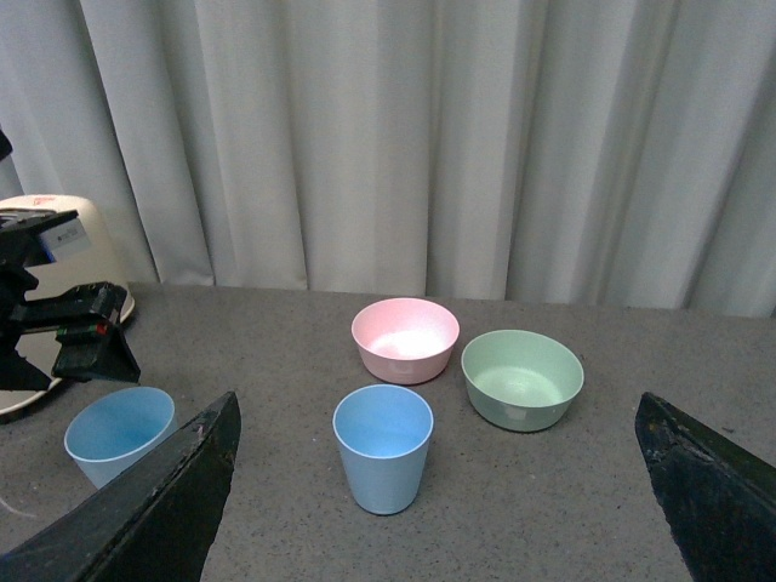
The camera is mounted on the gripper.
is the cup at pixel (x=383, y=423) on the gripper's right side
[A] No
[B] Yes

A

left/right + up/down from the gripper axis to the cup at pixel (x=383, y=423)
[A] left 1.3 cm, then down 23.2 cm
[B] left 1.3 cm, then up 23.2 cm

A

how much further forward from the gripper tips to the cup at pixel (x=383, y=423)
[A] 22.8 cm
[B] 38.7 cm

A

